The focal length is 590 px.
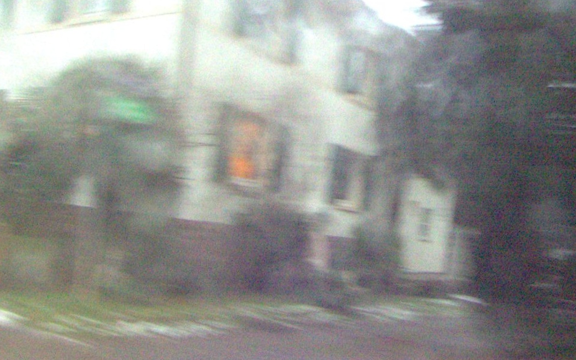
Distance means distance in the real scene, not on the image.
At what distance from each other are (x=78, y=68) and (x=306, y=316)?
223 inches

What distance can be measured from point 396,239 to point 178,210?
24.5 ft

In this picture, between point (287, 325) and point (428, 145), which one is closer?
point (428, 145)

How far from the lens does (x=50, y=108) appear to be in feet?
28.7

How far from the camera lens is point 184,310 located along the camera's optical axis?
7944mm

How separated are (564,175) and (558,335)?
2247 mm

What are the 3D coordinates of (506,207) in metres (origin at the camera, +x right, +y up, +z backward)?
(2.29, -0.28, -6.18)

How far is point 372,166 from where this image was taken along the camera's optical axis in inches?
669

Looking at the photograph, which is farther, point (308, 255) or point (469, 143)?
point (308, 255)

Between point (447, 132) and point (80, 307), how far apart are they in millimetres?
4600

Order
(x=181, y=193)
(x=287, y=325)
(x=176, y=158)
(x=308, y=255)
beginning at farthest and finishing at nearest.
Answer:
(x=308, y=255) → (x=181, y=193) → (x=176, y=158) → (x=287, y=325)

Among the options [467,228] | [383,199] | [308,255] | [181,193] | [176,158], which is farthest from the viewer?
[383,199]

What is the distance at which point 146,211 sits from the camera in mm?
9398

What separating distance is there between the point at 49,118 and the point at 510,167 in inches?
275

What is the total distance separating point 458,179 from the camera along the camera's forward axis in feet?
22.0

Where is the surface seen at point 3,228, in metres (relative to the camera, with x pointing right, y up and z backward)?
(-4.00, -0.66, -8.47)

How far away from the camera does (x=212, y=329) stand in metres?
7.50

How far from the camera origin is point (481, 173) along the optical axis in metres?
5.59

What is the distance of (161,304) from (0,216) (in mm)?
2991

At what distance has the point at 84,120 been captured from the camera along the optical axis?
1053cm

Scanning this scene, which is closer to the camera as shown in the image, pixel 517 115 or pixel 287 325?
pixel 517 115

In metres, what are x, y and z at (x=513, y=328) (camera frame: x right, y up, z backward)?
(2.92, -1.85, -7.48)

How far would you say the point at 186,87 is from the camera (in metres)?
11.4
